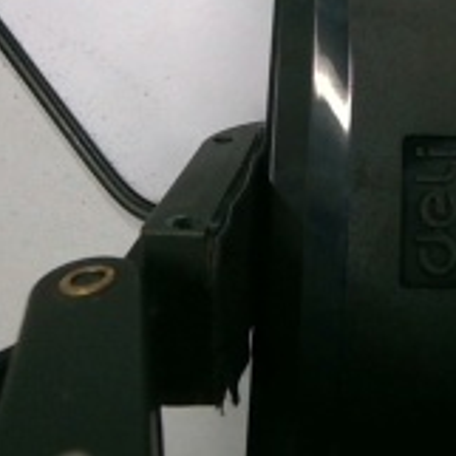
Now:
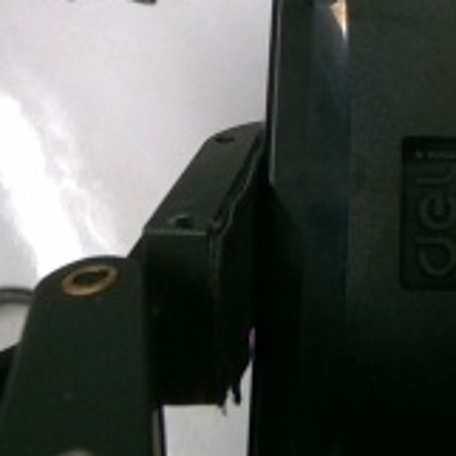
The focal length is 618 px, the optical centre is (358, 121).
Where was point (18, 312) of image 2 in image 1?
out of view
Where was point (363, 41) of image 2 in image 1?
moved
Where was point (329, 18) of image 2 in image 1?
moved
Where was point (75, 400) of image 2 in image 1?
on the gripper
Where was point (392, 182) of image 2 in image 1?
moved
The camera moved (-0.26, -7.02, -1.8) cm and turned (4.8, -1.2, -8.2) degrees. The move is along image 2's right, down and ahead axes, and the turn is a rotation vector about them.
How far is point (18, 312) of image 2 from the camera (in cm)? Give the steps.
In image 1: out of view, so can't triangulate
Depth by eye: about 14.8 cm
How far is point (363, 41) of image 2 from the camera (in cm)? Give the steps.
In image 1: it moved, so can't triangulate
Depth by eye: about 7.9 cm
